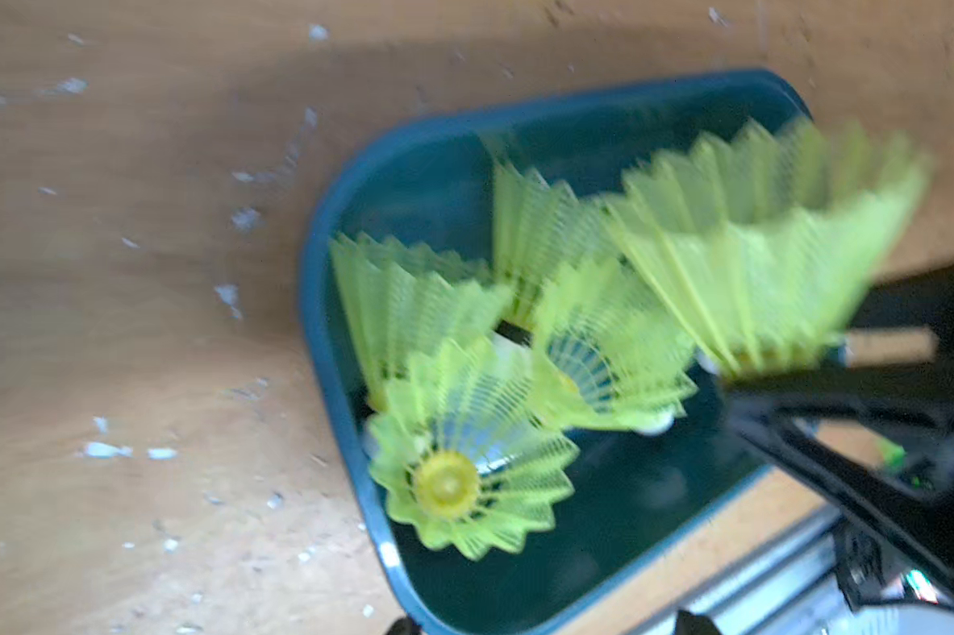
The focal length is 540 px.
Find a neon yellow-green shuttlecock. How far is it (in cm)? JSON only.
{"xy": [470, 464], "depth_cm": 19.4}
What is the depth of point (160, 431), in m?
0.186
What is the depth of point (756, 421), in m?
0.163
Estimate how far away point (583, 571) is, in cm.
20.9
